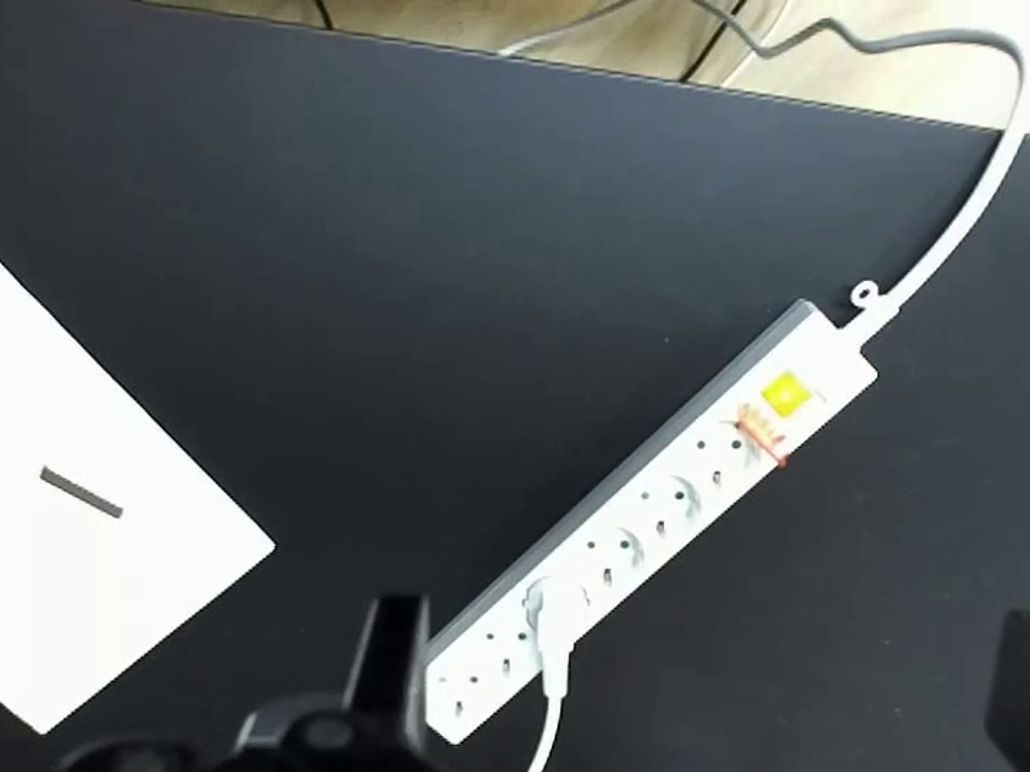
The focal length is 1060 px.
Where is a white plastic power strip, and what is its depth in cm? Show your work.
Location: (803, 372)
Endpoints: (600, 483), (669, 558)
Size in pixels = sqrt((669 - 600)^2 + (558 - 483)^2) = 102 px
Actual size: about 5.7 cm
Depth = focal length * actual size / size in pixels = 1060 * 5.7 / 102 = 59.2 cm
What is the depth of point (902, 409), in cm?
58.9
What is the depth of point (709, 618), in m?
0.642
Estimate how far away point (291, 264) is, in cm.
56.9
